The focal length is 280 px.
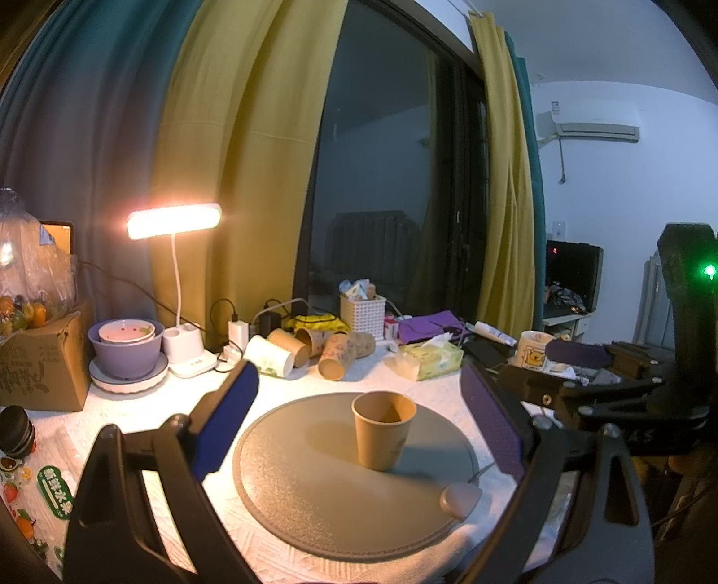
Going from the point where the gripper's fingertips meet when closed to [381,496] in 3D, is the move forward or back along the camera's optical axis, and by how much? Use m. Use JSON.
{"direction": "forward", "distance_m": 0.105}

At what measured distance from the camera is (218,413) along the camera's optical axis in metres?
0.084

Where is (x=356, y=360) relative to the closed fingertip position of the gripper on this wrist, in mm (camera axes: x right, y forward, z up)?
(-1, 478, -123)

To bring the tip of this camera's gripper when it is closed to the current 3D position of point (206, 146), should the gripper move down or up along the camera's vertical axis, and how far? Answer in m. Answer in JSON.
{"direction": "up", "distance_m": 0.310}

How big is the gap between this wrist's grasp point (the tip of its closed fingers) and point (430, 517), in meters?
0.221

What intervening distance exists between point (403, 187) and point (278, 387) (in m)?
0.888

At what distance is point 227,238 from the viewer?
1.737 ft

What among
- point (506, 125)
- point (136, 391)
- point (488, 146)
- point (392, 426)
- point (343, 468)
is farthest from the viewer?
point (488, 146)

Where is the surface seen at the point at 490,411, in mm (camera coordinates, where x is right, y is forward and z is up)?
(47, 83, -43)

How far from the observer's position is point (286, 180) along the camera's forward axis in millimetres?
564

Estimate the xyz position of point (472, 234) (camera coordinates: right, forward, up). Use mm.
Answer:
(550, 1206, 267)

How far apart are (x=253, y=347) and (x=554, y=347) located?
0.480 metres

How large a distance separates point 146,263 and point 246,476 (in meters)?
0.421

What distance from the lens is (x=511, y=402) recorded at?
0.257 ft

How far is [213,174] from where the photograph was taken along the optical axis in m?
0.449

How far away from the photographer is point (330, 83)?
0.682 m

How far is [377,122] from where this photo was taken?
86.6 centimetres

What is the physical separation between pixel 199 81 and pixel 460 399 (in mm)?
782

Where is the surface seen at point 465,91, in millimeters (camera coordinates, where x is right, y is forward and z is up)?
(568, 1080, 1042)

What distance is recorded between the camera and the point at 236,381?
0.330ft

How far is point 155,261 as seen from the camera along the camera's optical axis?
0.424m

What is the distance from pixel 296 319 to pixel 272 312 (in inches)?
3.27

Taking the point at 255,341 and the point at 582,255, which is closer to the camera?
the point at 255,341

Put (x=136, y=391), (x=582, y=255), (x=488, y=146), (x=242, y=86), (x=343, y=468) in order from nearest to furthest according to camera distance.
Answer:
(x=343, y=468) → (x=136, y=391) → (x=242, y=86) → (x=488, y=146) → (x=582, y=255)

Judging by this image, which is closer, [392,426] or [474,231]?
[392,426]

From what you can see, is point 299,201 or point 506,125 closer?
point 299,201

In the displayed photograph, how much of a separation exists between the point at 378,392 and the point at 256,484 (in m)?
0.186
